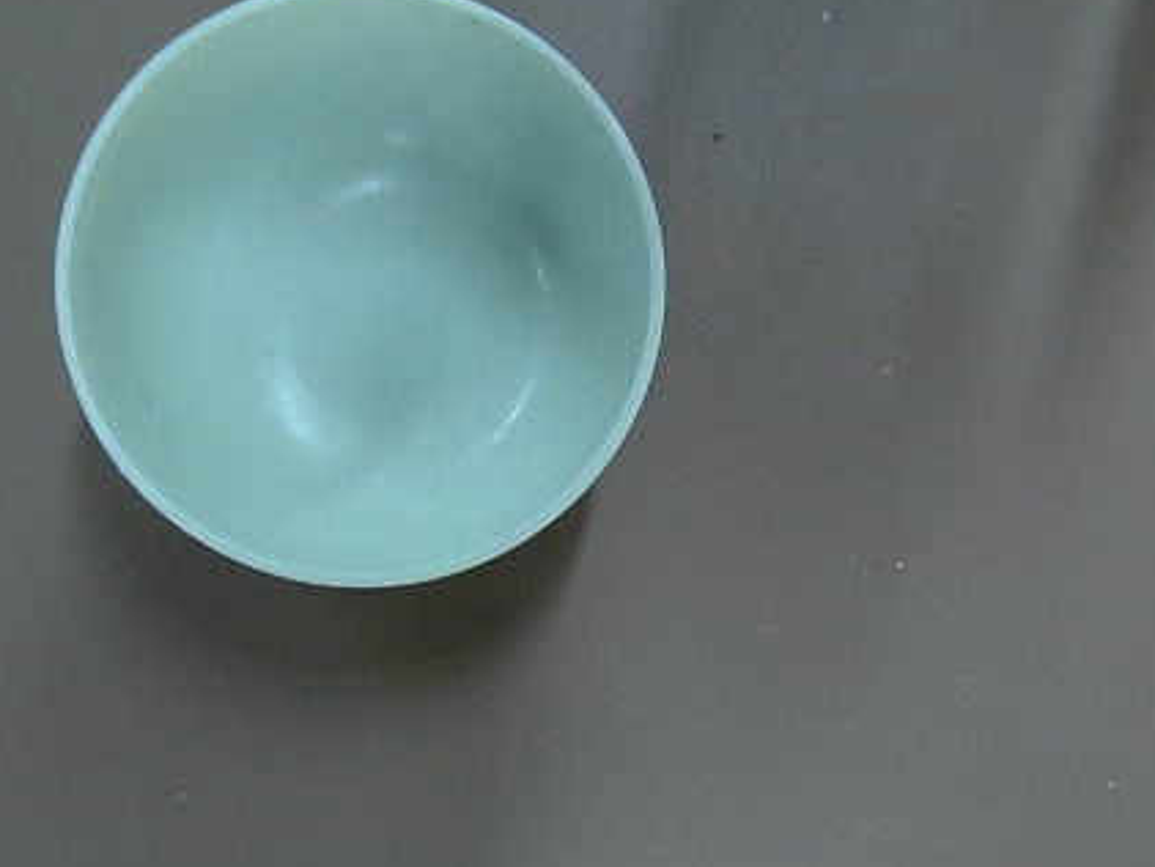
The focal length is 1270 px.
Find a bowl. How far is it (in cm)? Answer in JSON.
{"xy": [363, 253], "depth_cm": 33.2}
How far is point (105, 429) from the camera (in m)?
0.283
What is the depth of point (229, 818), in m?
0.337
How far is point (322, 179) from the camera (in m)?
0.325
